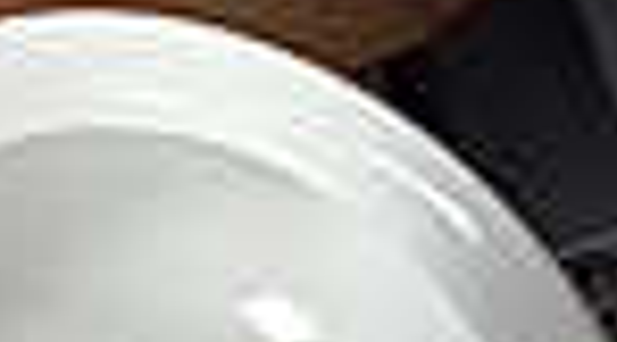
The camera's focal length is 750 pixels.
| the point at (321, 212) camera distance | 16.2 centimetres |
| farther from viewpoint the point at (254, 204) vs the point at (346, 37) | The point at (346, 37) |
| closest to lens, the point at (45, 145) or the point at (471, 196) | The point at (471, 196) |
| depth reading for the point at (379, 129) | 14.0 centimetres |
| depth to the point at (104, 296) | 18.7 centimetres |
| real distance the point at (379, 129) to the point at (45, 145) | 7.1 centimetres |
